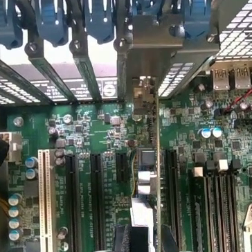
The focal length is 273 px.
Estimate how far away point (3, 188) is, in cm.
22.2
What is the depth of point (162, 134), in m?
0.23
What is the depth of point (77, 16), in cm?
11.8
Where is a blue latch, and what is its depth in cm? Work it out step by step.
Location: (48, 15)
Edges: (36, 23), (65, 18)
Apparent span = sqrt((65 - 36)^2 + (23 - 18)^2) = 29 px
True span ≈ 1.2 cm
Distance from the camera = focal length * true span / apparent span = 273 * 1.2 / 29 = 11.3 cm
